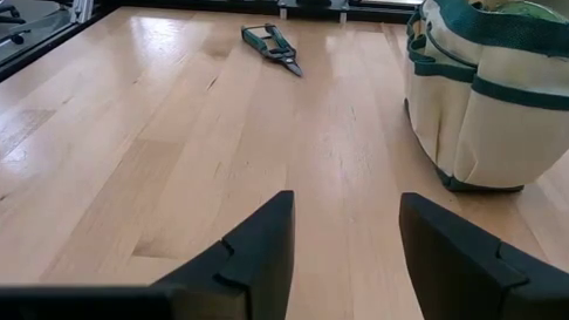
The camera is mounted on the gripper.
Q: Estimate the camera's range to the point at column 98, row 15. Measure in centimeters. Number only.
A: 65
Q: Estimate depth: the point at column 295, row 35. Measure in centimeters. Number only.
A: 60
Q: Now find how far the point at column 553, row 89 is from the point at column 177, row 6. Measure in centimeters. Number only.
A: 64
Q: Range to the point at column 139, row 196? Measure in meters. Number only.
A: 0.30
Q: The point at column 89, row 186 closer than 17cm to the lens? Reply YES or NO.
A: NO
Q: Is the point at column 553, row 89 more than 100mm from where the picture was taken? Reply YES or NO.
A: YES
